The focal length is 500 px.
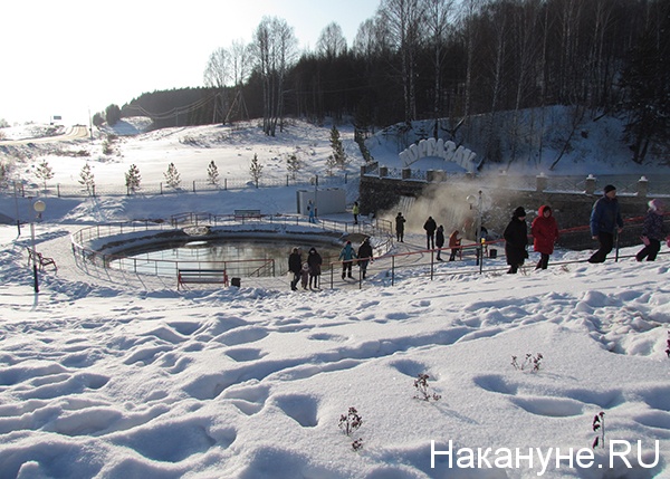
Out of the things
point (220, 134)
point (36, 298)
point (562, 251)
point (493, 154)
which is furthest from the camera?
point (220, 134)

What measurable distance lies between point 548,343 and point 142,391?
4706 mm

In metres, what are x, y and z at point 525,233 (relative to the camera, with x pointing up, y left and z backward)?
(0.11, -3.76, -9.96)

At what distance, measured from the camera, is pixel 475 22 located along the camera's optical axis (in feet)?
129

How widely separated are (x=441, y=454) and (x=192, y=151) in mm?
55918

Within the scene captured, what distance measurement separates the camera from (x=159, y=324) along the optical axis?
8.30 m

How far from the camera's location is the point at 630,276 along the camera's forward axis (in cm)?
881

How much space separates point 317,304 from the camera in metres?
10.9

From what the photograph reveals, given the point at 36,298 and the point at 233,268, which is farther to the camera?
the point at 233,268

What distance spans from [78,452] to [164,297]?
31.1ft

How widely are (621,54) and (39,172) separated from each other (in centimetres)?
5150

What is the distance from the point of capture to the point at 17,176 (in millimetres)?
41250

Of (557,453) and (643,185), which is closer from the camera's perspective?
(557,453)

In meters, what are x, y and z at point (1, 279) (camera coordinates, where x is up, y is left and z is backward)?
(-1.29, 10.71, -16.19)

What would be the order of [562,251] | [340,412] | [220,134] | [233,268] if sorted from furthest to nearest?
[220,134]
[233,268]
[562,251]
[340,412]

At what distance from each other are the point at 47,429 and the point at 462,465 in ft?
12.5

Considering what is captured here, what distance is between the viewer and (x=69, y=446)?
438cm

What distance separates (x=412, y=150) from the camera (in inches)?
1175

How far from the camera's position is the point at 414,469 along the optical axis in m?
3.81

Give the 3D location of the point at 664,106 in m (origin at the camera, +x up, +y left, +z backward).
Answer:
(9.02, -22.39, -34.19)

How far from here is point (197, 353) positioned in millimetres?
6684

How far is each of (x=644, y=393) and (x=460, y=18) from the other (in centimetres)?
4244

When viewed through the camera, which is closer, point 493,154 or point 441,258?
point 441,258
